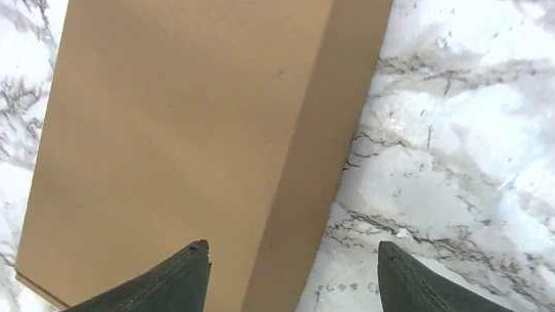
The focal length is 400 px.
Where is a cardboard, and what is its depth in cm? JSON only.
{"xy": [215, 70], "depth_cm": 20.8}
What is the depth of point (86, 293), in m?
0.25
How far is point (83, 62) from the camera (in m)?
0.25
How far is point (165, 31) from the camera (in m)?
0.22
